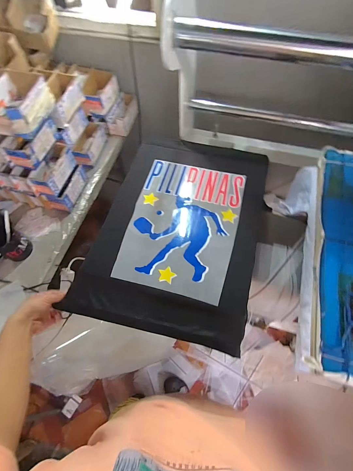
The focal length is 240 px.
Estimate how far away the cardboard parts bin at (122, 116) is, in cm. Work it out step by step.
Endpoints: (134, 96), (114, 136)
Real size ≈ 17.8 cm
Apparent size = √((134 - 114)² + (136 - 96)²) = 45 px
Depth = focal length · real size / apparent size = 240 · 17.8 / 45 = 94.9 cm
